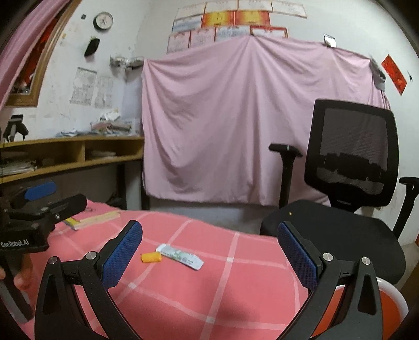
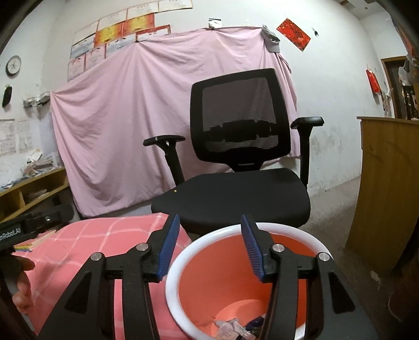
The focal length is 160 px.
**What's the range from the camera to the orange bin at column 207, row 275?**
12.2 inches.

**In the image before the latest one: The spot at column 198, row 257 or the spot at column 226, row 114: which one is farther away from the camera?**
The spot at column 226, row 114.

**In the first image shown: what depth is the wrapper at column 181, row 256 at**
8.6 inches.

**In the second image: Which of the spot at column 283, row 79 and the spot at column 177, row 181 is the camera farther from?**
The spot at column 283, row 79.

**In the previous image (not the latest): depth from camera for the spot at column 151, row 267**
7.8 inches.

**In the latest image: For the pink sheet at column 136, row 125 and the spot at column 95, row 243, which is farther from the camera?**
The pink sheet at column 136, row 125.

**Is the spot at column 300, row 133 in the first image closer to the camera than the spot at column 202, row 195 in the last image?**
No.

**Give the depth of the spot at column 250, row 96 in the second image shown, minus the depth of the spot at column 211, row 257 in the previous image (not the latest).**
17.7 inches.

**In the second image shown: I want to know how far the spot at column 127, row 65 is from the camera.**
33.7 inches.

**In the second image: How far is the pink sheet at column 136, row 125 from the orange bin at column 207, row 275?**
38.4 inches.

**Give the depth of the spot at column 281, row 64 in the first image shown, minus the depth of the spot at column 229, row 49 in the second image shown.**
-5.4 inches.

